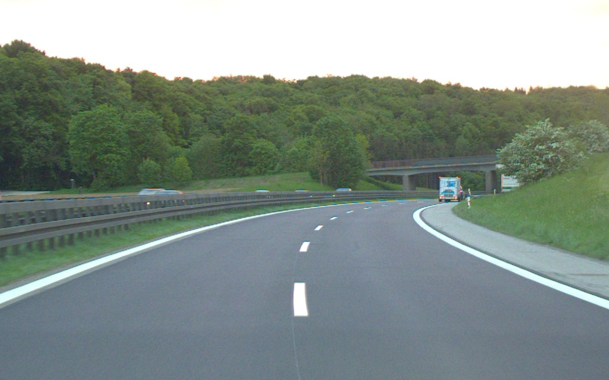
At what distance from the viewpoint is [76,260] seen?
29.0 m

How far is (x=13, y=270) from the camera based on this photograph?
80.6ft

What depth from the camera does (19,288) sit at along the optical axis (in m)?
22.4

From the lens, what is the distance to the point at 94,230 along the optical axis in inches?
1347

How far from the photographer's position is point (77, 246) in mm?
34230

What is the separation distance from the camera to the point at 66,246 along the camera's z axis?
33.2 metres

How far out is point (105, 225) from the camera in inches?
1429
